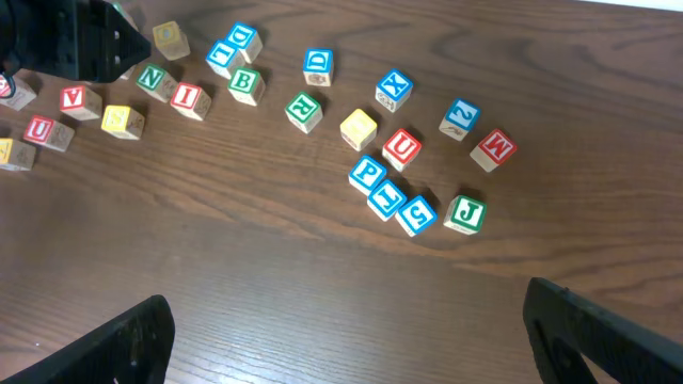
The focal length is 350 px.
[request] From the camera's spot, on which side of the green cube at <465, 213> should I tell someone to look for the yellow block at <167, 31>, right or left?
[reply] left
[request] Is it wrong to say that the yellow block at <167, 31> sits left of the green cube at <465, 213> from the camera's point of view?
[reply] no
